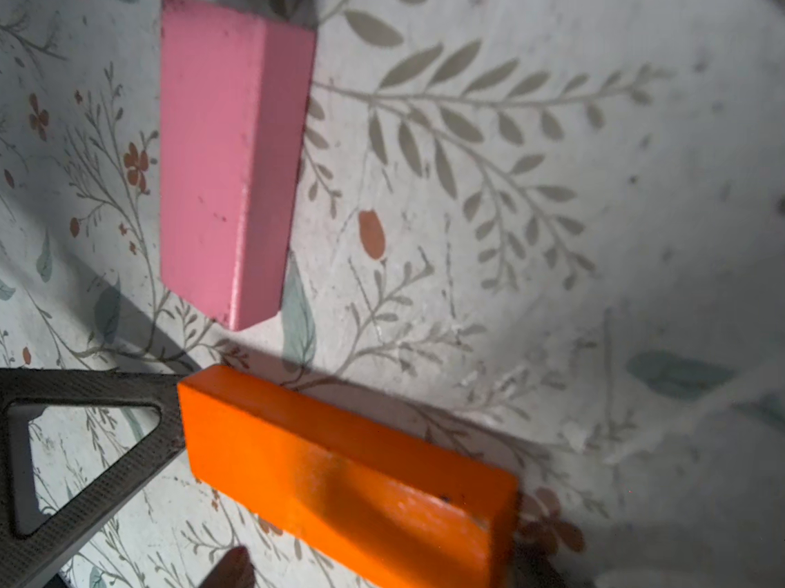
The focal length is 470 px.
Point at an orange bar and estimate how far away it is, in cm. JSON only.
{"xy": [399, 507], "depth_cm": 8.8}
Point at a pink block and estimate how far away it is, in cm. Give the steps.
Location: (237, 61)
Edges: (202, 312), (240, 12)
Size in the image = √((240 − 202)² + (312 − 12)²) = 302 px
Physical size ≈ 5.9 cm
Depth = focal length × physical size / size in the image = 470 × 5.9 / 302 = 9.2 cm
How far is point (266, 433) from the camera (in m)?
0.105
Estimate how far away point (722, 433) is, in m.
0.069
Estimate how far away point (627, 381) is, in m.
0.075
